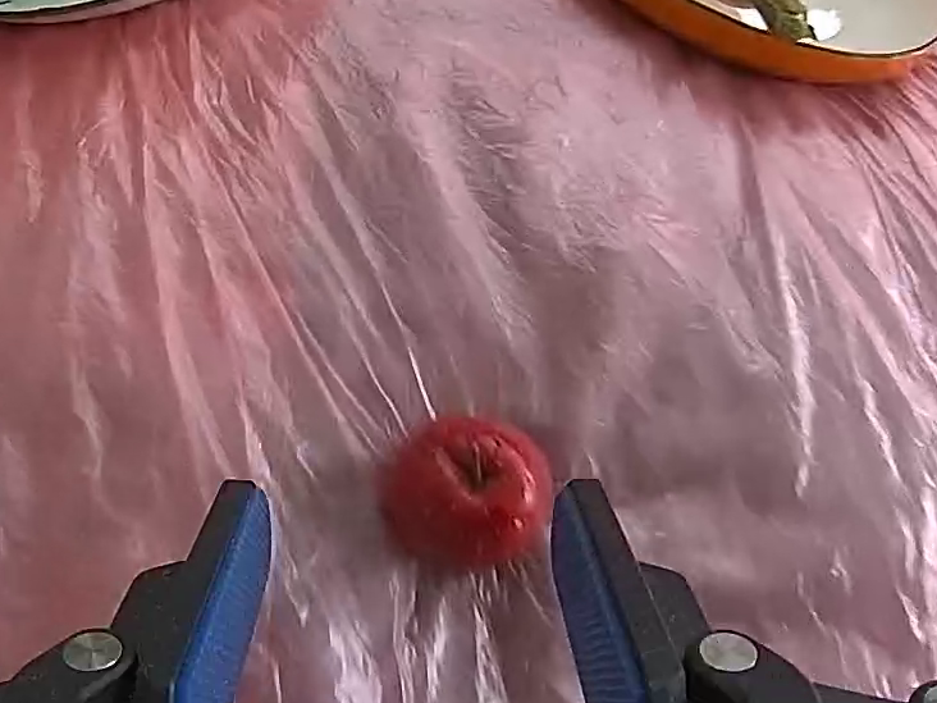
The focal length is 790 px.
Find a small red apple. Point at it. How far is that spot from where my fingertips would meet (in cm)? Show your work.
Where the fingertips would meet: at (402, 501), depth: about 13.1 cm
Small red apple: at (466, 483), depth: about 14.3 cm
Ahead = object depth - fingertip depth = 14.3 - 13.1 = 1.2 cm
Right of the fingertips: about 1.2 cm
Down from the fingertips: about 0.0 cm
Straight-line distance = sqrt(ahead^2 + right^2 + down^2) = sqrt(1.2^2 + 1.2^2 + 0.0^2) = 1.7 cm
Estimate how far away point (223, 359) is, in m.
0.166
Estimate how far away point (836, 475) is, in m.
0.161
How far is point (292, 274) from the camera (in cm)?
17.7
